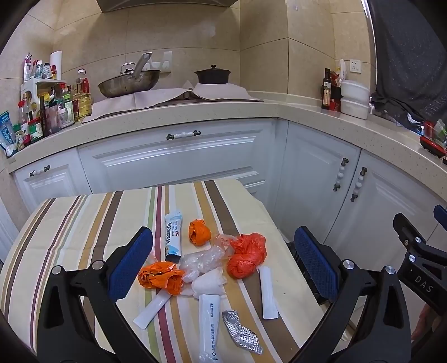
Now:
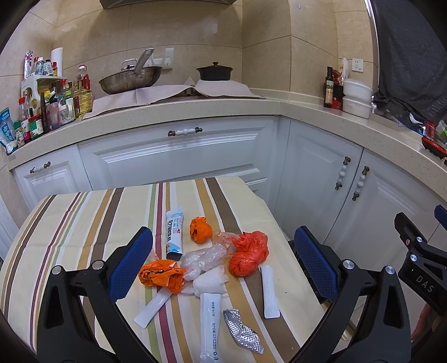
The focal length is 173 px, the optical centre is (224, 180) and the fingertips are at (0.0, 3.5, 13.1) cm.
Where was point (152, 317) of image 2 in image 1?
[152, 318]
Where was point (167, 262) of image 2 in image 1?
[166, 264]
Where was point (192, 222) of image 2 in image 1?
[190, 225]
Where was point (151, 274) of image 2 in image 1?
[150, 276]
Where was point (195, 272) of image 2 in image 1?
[194, 274]
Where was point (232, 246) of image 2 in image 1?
[230, 248]
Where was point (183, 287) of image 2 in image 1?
[182, 289]
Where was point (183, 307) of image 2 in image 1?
[182, 308]
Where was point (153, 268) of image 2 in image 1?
[152, 270]
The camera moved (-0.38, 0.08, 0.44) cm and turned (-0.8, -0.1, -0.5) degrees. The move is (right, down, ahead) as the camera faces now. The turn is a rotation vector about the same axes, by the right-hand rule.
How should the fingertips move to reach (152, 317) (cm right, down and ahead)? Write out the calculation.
Same point in image 1: (152, 318)
Lens distortion: too large to triangulate
Depth by eye ≈ 17.2 cm
Right of the camera ≈ -10.2 cm
Down from the camera ≈ 19.5 cm
From the fingertips = (right, down, depth) − fingertips = (-10.2, 19.5, 17.2) − (0.0, 3.5, 13.1) = (-10.2, 16.0, 4.1) cm
Between the fingers? no
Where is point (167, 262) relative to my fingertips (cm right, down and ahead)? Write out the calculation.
Same point in image 1: (166, 264)
Lens distortion: too large to triangulate
Depth by eye ≈ 23.1 cm
Right of the camera ≈ -8.6 cm
Down from the camera ≈ 12.5 cm
From the fingertips = (right, down, depth) − fingertips = (-8.6, 12.5, 23.1) − (0.0, 3.5, 13.1) = (-8.6, 9.0, 10.0) cm
Between the fingers? no
